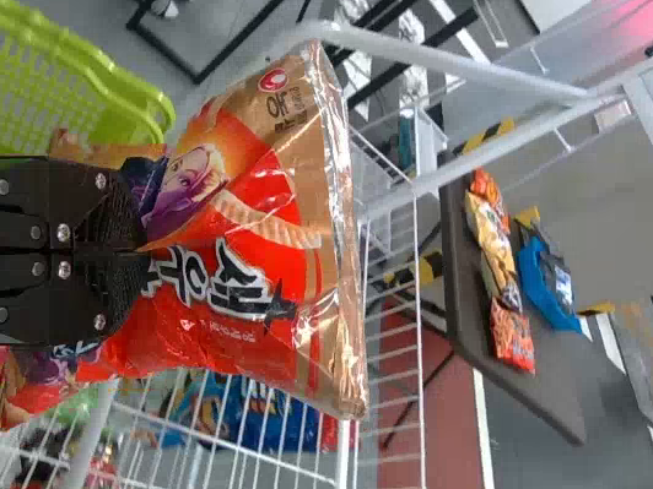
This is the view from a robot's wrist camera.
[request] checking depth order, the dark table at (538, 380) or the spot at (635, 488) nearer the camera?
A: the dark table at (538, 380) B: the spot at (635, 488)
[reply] A
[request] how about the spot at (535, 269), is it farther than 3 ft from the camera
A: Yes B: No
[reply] A
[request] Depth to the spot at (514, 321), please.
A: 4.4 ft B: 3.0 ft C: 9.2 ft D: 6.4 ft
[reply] A
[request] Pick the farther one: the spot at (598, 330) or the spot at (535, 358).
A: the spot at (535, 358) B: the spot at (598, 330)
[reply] B
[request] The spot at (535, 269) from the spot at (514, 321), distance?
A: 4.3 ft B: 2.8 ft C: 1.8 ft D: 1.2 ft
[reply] D
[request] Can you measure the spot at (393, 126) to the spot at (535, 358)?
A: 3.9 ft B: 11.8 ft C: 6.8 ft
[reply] C
